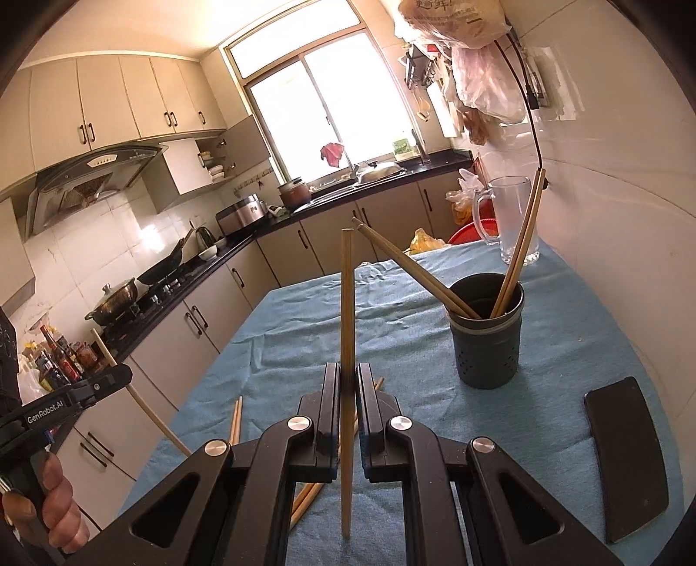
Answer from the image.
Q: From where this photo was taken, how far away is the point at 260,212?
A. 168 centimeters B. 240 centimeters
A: A
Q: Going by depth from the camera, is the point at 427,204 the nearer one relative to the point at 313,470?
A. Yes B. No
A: B
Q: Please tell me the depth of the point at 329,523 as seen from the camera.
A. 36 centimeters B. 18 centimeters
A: B
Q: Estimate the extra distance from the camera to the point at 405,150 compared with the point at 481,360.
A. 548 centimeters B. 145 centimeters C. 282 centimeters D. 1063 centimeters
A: B
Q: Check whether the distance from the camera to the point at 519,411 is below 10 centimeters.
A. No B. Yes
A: A
